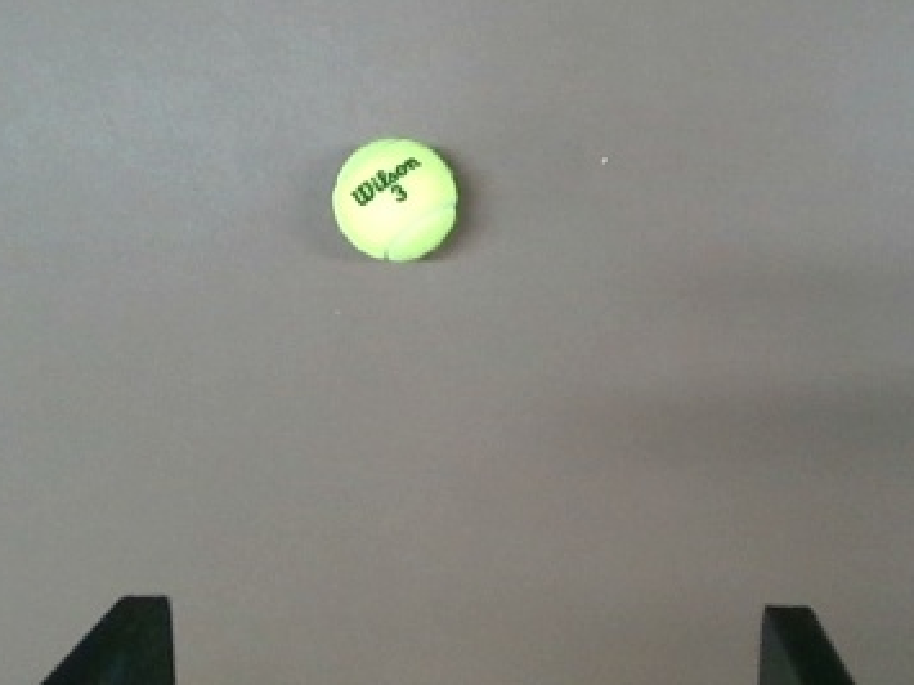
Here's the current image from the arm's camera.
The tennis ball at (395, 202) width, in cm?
about 7.0 cm
